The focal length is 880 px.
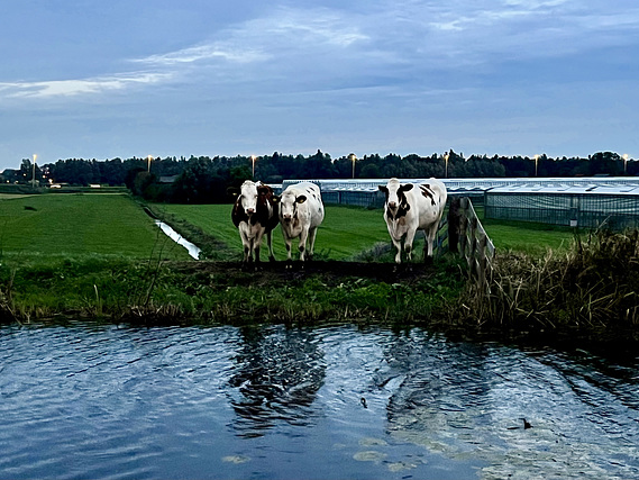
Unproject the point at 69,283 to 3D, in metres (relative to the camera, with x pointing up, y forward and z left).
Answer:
(-0.87, 17.54, 5.00)

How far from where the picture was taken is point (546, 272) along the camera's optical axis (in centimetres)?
1489

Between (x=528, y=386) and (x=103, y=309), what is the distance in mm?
8361

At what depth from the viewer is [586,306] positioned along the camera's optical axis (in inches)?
568

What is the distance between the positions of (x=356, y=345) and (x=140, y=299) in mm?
4710

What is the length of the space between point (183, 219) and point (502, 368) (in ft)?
135

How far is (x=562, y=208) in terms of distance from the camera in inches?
1624

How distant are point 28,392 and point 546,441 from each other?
5.85m

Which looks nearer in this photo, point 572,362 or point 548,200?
point 572,362

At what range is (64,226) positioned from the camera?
1682 inches

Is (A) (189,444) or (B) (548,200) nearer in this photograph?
(A) (189,444)

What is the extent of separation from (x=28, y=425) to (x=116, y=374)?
2.21 metres

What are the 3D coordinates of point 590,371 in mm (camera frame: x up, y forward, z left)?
(-1713, 11360, -3528)

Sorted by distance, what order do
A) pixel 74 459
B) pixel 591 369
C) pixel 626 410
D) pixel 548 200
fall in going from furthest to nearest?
pixel 548 200 > pixel 591 369 > pixel 626 410 > pixel 74 459

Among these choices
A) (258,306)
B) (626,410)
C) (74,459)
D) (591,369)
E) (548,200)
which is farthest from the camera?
(548,200)

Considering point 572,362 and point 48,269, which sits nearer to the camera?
point 572,362

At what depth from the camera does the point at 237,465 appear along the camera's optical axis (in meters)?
7.75

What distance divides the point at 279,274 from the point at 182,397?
7.88 meters

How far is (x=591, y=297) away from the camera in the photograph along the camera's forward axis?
14409 mm

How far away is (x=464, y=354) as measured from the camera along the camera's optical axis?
487 inches

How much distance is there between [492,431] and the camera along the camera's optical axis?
8.71 meters

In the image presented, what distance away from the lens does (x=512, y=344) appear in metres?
13.1

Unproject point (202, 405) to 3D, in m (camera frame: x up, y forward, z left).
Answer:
(-1.82, 9.69, 1.29)
